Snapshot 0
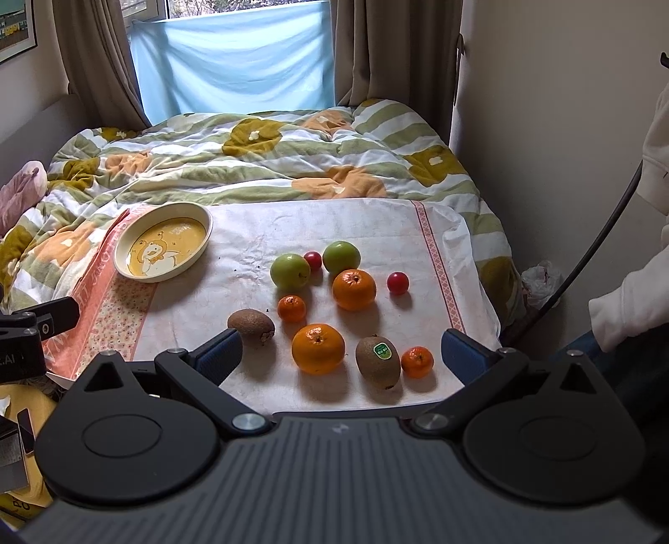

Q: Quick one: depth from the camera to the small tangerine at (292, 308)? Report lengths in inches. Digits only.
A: 16.3
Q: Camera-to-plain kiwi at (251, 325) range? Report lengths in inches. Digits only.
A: 14.7
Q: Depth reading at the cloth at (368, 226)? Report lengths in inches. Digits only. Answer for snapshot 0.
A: 22.3
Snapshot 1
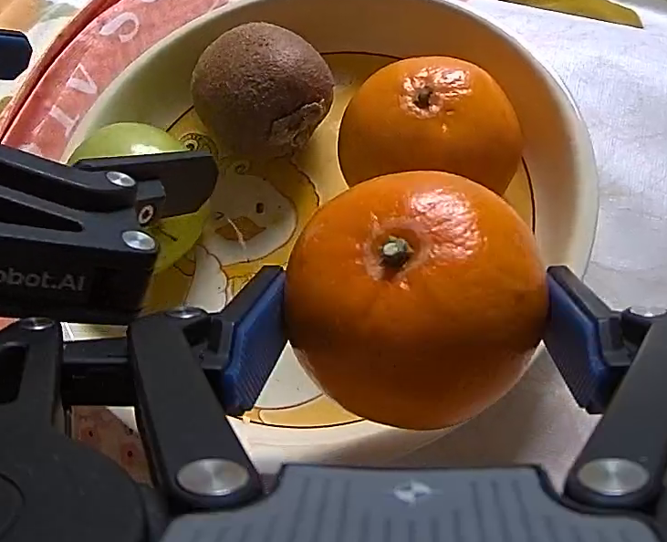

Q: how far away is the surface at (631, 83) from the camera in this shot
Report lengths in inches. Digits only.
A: 10.5
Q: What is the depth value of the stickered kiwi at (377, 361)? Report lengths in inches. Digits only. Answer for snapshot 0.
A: 13.7
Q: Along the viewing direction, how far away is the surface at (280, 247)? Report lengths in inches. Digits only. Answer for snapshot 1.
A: 10.2
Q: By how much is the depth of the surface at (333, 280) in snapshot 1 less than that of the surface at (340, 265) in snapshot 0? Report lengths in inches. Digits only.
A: 13.3
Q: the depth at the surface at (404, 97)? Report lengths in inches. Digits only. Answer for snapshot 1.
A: 8.5
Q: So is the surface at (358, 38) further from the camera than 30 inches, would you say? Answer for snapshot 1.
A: No.
